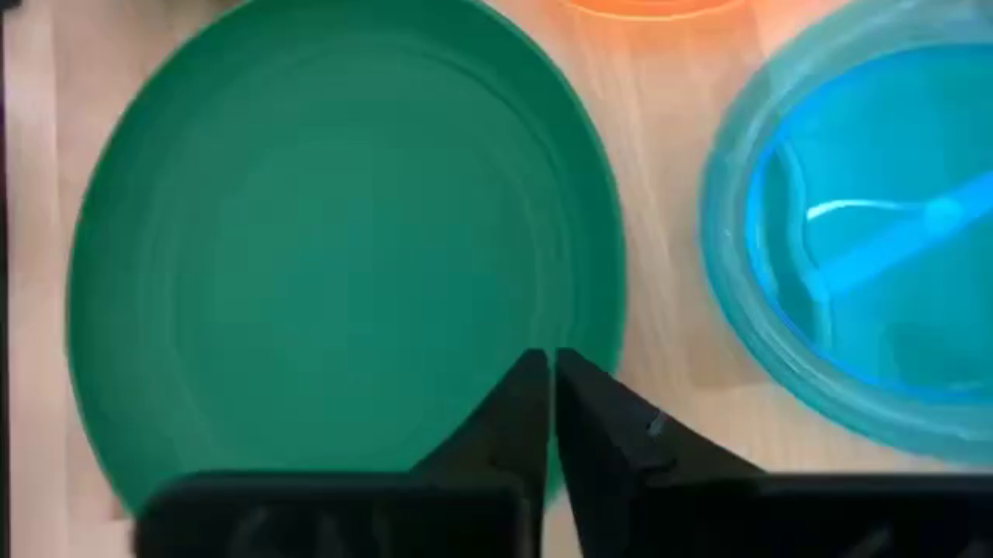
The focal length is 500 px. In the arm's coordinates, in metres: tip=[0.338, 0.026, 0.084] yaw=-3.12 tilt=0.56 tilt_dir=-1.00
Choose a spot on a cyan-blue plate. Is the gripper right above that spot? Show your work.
Cyan-blue plate: at (869, 248)
Spot straight below the gripper: (599, 353)
Gap right in the picture: about 0.094 m
Gap up in the picture: about 0.037 m
Picture right, in the arm's axes = (cos(yaw), sin(yaw)) = (cos(-3.12), sin(-3.12)) = (-1.000, -0.022)
Picture up, in the arm's axes = (-sin(yaw), cos(yaw)) = (0.022, -1.000)
Move = gap right * picture right + gap up * picture up = 0.094 * (-1.000, -0.022) + 0.037 * (0.022, -1.000) = (-0.093, -0.039) m
Goal = tip + move = (0.338, 0.026) + (-0.093, -0.039) = (0.245, -0.013) m
Length of the move = sqrt((-0.093)^2 + (-0.039)^2) = 0.101 m
Lined up (within 0.02 m)? 0.101 >= 0.02, so no
